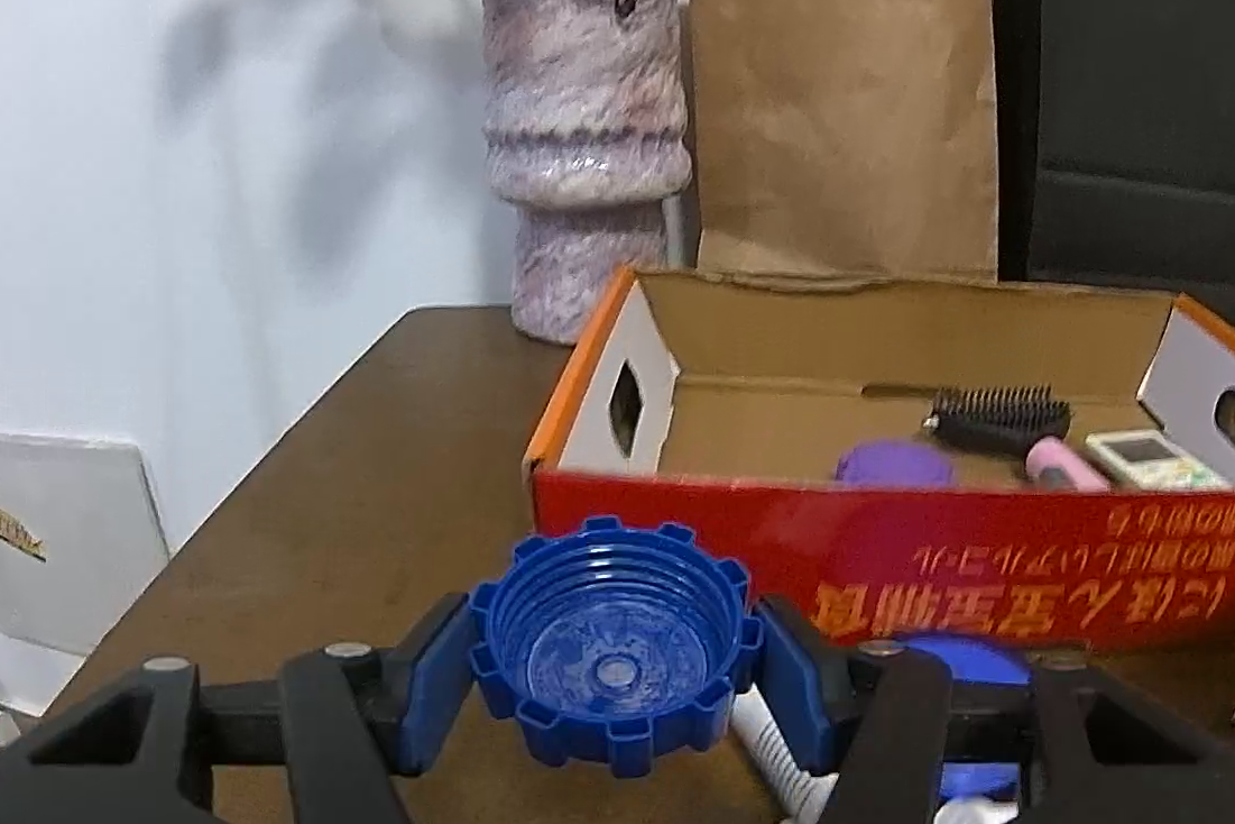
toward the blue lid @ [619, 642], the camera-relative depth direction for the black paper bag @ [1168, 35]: closer
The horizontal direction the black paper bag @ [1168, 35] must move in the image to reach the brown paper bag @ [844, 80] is left.
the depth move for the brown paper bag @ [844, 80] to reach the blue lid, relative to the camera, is closer
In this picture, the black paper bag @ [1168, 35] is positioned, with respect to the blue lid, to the right.
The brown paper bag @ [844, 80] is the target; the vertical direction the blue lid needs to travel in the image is up.
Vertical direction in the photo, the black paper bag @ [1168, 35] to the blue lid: down.
